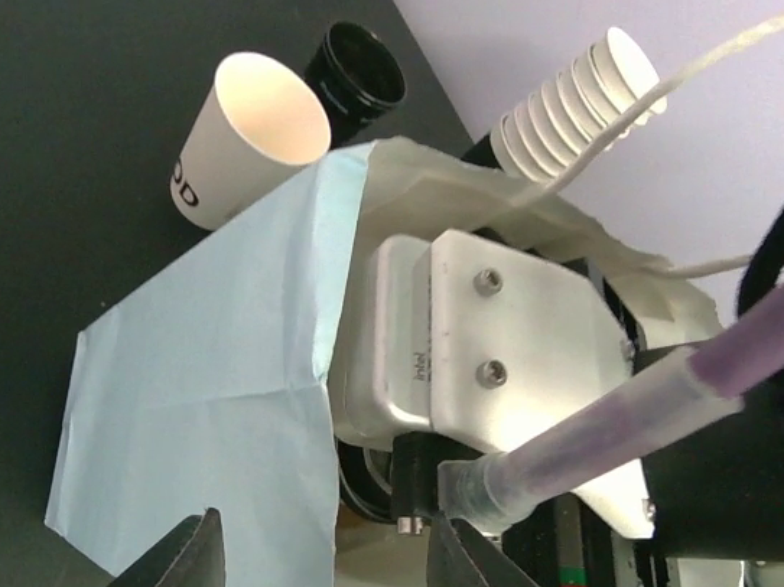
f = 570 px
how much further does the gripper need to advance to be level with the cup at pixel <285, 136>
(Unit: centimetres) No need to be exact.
36
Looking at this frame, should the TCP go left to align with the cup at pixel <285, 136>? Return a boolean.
True
